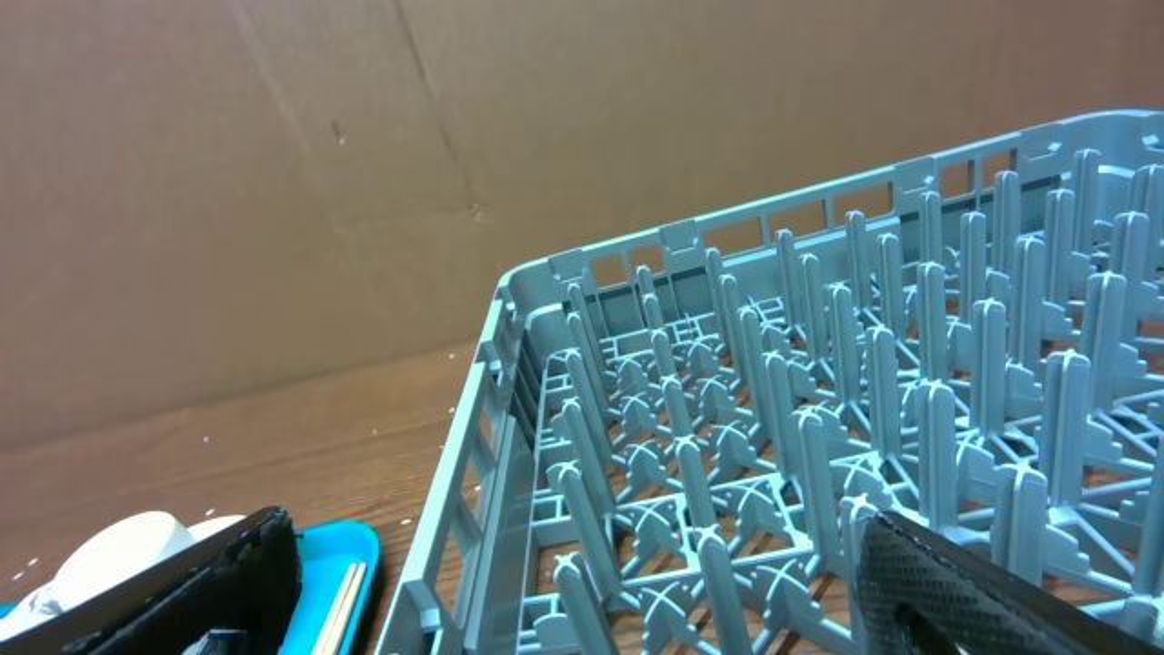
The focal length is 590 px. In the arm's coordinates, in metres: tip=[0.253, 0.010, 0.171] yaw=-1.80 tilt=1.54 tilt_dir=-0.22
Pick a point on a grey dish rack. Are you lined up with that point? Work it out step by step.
Grey dish rack: pixel (886, 362)
Going straight down, the gripper lands: below the image
Offset right in the image ≈ 0.137 m
Offset up in the image ≈ 0.211 m
Image right, in the arm's axes = (cos(yaw), sin(yaw)) = (cos(-1.80), sin(-1.80)) = (-0.227, -0.974)
Image up, in the arm's axes = (-sin(yaw), cos(yaw)) = (0.974, -0.227)
Move = offset right × image right + offset up × image up = 0.137 × (-0.227, -0.974) + 0.211 × (0.974, -0.227) = (0.174, -0.181) m
Goal = tip + move = (0.253, 0.010) + (0.174, -0.181) = (0.427, -0.171) m
Distance to move = √(0.174² + (-0.181)²) = 0.251 m
Lined up (within 0.02 m)? 0.251 ≥ 0.02, so no
